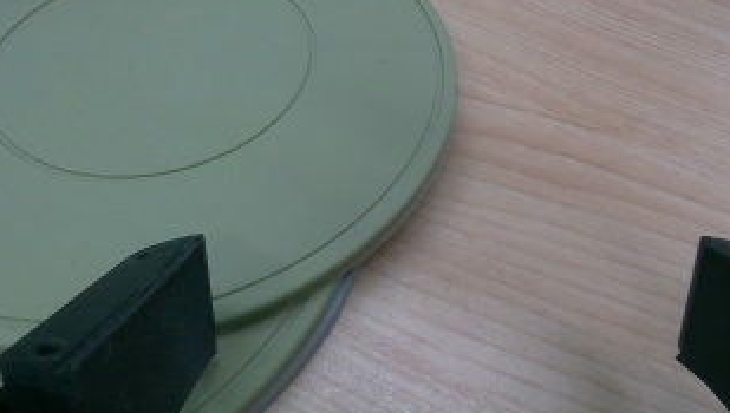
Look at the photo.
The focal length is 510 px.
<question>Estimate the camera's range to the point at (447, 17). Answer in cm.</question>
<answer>Estimated at 17.8 cm.</answer>
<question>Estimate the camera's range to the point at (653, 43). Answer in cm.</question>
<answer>Estimated at 17.1 cm.</answer>
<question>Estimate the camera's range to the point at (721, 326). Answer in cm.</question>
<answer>Estimated at 7.5 cm.</answer>
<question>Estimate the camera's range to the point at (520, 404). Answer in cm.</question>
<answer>Estimated at 10.6 cm.</answer>
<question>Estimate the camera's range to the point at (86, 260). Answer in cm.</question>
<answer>Estimated at 10.0 cm.</answer>
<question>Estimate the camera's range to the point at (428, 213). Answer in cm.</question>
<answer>Estimated at 13.3 cm.</answer>
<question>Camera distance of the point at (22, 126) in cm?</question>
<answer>The depth is 11.9 cm.</answer>
